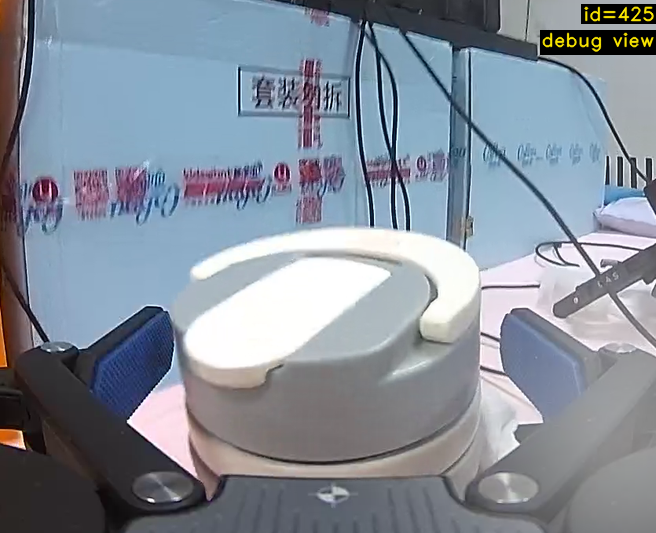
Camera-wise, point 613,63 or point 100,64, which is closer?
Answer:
point 100,64
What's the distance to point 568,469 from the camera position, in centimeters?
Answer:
6.5
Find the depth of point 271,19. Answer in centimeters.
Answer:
44.1
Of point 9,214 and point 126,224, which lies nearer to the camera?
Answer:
point 9,214
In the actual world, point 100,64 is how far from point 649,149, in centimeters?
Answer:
240.9
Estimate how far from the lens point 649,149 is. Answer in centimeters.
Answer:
219.1
